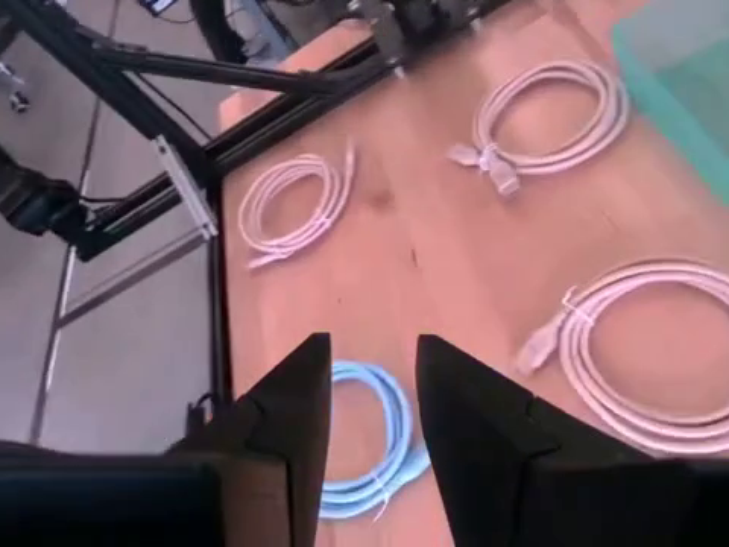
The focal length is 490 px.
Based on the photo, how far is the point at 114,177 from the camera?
2805 millimetres

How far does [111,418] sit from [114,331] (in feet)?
1.358

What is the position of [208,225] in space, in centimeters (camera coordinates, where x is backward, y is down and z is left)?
(-66.5, -6.6, 21.5)

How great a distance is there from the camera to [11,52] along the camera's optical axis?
4.890 meters

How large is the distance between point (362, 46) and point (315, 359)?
676 mm

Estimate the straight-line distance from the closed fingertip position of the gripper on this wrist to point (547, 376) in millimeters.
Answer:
312

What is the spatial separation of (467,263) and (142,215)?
544mm

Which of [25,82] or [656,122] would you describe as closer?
[656,122]

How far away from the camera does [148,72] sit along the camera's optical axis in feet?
1.894

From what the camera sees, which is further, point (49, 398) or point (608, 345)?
point (49, 398)

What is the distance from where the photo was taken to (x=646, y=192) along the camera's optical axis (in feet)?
1.367

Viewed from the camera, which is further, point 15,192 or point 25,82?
point 25,82

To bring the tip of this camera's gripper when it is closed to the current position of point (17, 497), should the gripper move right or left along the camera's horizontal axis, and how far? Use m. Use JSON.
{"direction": "left", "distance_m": 0.027}

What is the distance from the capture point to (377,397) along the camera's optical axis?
0.438 meters

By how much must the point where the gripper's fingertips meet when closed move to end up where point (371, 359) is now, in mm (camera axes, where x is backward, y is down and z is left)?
(-351, 62, -2)

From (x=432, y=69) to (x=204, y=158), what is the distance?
341 millimetres

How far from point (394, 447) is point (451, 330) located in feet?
0.365

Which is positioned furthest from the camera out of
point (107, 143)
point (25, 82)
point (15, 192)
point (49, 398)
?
point (25, 82)

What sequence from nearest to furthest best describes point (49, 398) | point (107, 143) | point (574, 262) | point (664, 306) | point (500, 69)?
point (664, 306), point (574, 262), point (500, 69), point (49, 398), point (107, 143)

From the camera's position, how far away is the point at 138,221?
0.763 metres

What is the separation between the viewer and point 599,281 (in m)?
0.396

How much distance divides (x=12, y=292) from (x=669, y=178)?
3300 millimetres

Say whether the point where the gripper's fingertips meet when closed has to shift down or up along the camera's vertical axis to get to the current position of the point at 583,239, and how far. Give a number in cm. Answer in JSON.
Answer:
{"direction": "up", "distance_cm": 4.6}

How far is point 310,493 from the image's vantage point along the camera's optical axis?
0.075 meters

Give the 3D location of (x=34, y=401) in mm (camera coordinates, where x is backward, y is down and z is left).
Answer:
(-2142, 587, 1507)

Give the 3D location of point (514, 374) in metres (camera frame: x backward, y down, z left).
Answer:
(-0.396, 0.079, -0.117)

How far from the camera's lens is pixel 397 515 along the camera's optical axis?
384 mm
